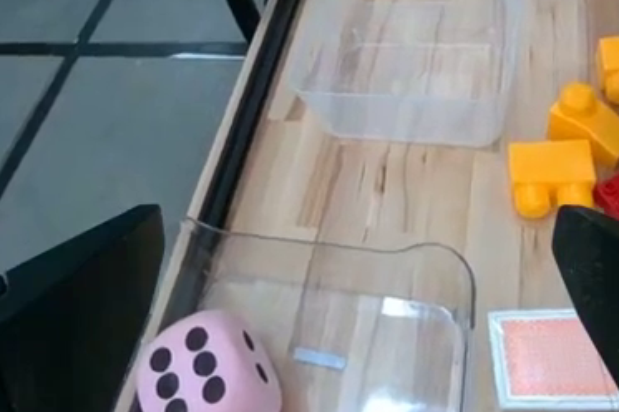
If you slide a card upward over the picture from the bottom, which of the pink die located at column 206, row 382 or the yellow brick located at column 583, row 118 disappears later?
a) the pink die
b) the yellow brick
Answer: b
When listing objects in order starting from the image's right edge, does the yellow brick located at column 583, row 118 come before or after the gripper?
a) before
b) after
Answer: a
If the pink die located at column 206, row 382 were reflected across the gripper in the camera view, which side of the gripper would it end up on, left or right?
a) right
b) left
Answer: a
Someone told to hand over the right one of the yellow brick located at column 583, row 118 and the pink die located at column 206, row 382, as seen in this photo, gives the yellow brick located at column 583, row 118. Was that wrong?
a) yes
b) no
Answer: b
